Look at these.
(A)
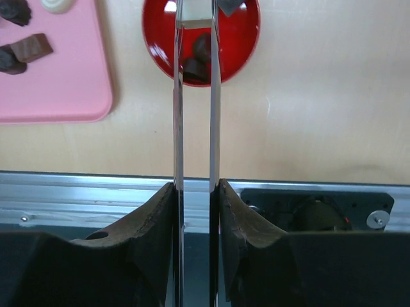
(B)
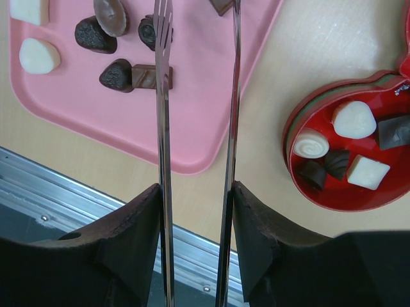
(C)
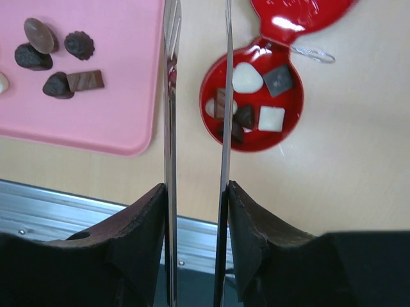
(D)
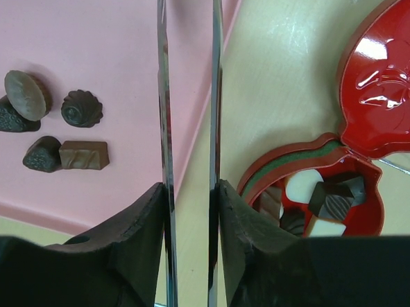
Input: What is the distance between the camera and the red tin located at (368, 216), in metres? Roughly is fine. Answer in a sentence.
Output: Looking through the camera, the red tin located at (368, 216) is about 0.22 meters away.
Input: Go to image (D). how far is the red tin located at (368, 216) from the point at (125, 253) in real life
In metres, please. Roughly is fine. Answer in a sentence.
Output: Going straight from the point at (125, 253) to the red tin located at (368, 216) covers 0.22 meters.
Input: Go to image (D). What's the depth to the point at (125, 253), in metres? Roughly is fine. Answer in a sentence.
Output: Along the camera's viewing axis, the point at (125, 253) is 0.06 meters out.
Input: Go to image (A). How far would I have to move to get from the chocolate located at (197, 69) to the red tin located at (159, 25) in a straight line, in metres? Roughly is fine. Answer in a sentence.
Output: In the real scene, the chocolate located at (197, 69) and the red tin located at (159, 25) are separated by 0.06 meters, point to point.
